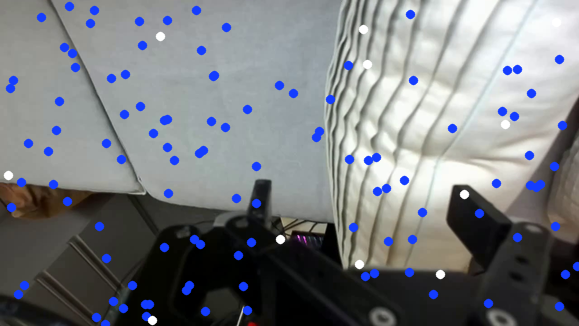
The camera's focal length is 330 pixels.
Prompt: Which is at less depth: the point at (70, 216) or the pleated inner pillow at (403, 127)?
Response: The pleated inner pillow at (403, 127).

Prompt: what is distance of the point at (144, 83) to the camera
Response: 53.2 cm.

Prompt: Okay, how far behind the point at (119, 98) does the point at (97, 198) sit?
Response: 96.4 cm.

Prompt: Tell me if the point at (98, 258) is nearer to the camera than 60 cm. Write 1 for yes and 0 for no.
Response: 0

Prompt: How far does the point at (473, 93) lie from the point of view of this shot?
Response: 16.6 cm.

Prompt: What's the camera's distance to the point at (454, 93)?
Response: 17.0 cm.

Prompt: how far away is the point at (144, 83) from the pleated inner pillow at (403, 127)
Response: 46.7 cm.

